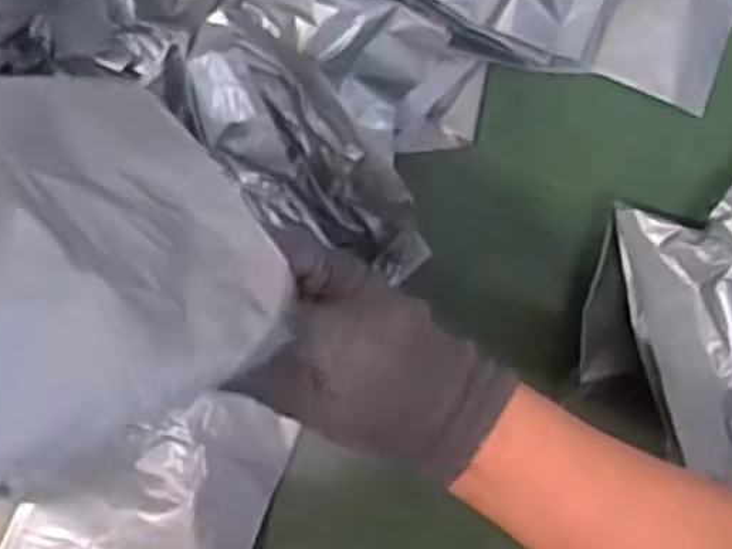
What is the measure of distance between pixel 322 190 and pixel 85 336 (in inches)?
10.62

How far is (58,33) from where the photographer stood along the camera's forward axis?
22.36 inches

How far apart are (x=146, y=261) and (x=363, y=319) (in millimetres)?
88

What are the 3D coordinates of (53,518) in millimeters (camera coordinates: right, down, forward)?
(-192, 152, 621)

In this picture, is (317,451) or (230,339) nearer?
(230,339)

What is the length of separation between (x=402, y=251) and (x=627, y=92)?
0.20 m

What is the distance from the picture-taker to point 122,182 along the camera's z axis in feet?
1.18

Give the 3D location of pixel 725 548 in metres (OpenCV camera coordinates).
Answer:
(0.138, 0.106, 0.346)

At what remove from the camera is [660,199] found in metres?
0.61

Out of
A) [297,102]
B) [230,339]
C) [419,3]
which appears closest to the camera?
[230,339]

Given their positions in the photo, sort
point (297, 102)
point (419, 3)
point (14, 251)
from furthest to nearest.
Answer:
point (419, 3), point (297, 102), point (14, 251)

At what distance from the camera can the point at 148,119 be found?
39.1cm

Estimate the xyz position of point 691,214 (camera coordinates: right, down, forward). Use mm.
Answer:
(218, -40, 602)

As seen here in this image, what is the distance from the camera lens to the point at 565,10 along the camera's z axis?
0.60m

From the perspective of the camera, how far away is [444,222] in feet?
2.09

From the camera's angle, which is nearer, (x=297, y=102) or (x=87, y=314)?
(x=87, y=314)

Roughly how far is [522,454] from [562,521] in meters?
0.03

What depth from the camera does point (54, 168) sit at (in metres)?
0.35

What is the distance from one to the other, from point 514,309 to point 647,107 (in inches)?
6.65

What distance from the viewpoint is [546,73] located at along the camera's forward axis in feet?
2.06

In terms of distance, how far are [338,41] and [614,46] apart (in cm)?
19.8

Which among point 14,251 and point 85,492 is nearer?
point 14,251

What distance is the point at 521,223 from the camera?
2.039 feet
